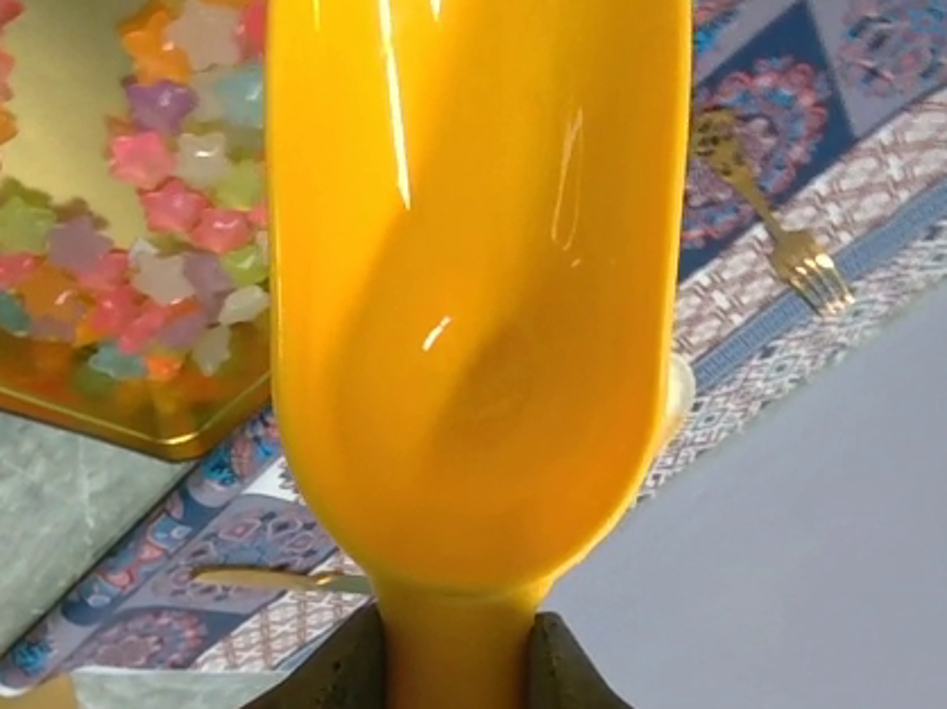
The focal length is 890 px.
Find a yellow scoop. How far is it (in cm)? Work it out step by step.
Pixel: (479, 98)
Edge pixels: (300, 484), (637, 484)
Size in the image = 637 - 300 = 337 px
Real size: about 4.7 cm
Depth = focal length * real size / size in the image = 890 * 4.7 / 337 = 12.4 cm
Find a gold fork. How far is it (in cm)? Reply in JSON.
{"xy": [803, 263], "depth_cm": 53.0}
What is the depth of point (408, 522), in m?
0.12
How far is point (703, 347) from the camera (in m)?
0.57
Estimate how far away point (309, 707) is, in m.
0.09
